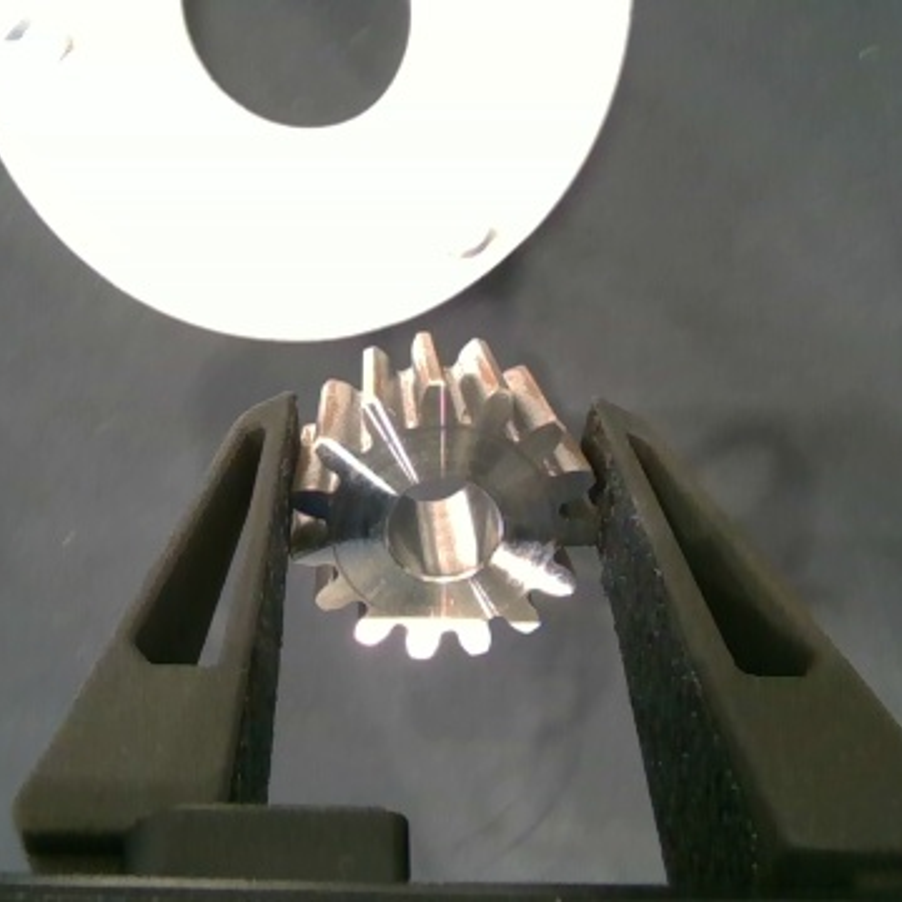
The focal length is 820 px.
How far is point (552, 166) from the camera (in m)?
0.175
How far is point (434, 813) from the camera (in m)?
0.229
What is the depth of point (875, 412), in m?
0.202
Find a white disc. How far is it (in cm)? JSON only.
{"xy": [296, 151], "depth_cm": 17.2}
